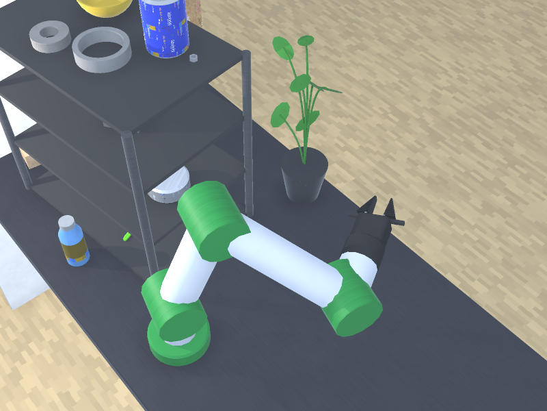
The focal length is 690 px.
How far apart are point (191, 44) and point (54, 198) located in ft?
1.753

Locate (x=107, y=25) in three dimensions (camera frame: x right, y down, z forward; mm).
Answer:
(-294, -317, 1221)

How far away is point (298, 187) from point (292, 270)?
1.312 feet

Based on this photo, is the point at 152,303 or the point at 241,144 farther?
the point at 241,144

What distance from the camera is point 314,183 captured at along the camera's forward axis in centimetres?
145.9

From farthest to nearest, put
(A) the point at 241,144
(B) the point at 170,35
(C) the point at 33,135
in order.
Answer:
1. (A) the point at 241,144
2. (C) the point at 33,135
3. (B) the point at 170,35

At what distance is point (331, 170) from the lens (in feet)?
9.327

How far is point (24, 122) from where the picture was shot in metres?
1.946

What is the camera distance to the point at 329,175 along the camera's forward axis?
282.8 centimetres

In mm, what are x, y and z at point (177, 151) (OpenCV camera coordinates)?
(-169, -96, 1217)

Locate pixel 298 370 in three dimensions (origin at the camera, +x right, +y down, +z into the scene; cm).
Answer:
(4.6, 30.1, 126.1)

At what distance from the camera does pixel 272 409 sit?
1212 mm

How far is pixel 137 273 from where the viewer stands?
1.391 m

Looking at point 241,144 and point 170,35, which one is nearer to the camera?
point 170,35

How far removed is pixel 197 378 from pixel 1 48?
669 millimetres

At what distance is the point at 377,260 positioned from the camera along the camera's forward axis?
1.168 meters

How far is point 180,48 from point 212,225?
320mm

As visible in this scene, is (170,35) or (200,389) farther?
(200,389)

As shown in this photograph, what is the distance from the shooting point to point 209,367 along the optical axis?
4.144 ft

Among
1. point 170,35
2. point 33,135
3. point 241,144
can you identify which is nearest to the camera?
point 170,35

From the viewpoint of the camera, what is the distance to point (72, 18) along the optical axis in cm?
123.4

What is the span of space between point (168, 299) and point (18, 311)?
143.3cm

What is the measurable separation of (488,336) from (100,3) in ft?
3.122
